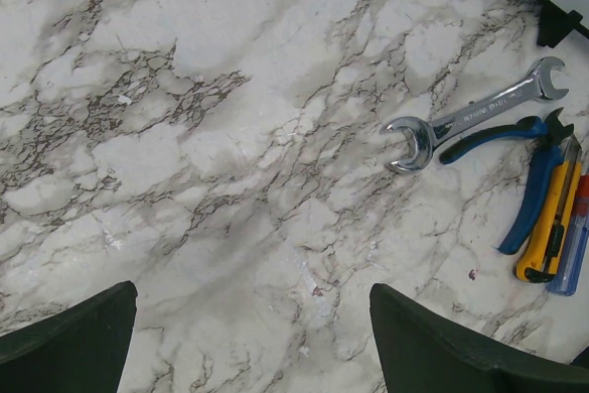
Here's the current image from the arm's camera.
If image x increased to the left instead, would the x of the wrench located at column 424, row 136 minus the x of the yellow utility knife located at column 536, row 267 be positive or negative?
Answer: positive
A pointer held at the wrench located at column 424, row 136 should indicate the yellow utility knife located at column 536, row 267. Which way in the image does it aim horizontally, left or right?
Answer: right
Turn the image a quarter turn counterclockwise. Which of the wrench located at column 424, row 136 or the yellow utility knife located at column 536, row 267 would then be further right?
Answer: the yellow utility knife
